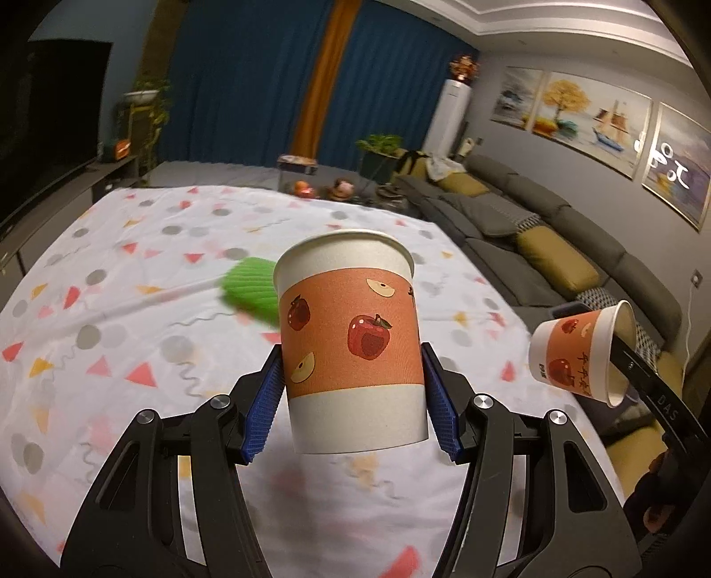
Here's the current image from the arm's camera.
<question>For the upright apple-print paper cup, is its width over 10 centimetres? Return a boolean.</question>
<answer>false</answer>
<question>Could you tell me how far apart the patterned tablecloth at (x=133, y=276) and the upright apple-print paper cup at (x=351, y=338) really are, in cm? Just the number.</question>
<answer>30.0</answer>
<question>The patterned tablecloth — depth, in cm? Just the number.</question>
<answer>24.2</answer>
